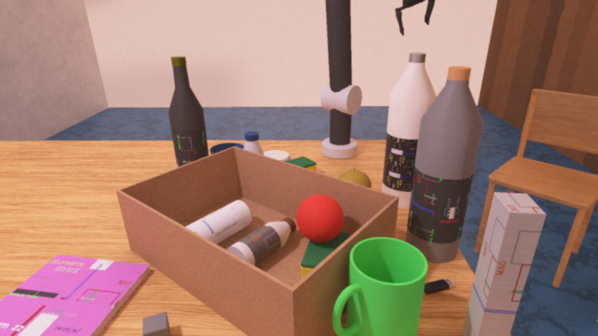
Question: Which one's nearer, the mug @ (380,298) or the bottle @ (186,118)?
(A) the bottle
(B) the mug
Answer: (B) the mug

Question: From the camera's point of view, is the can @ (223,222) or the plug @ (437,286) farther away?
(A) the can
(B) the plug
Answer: (A) the can

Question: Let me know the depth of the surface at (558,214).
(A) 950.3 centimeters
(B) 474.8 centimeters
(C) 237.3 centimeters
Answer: (C) 237.3 centimeters

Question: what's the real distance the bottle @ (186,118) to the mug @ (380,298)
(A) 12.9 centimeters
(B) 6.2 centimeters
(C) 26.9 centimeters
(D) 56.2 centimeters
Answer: (D) 56.2 centimeters

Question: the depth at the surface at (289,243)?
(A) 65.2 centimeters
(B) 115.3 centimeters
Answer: (A) 65.2 centimeters

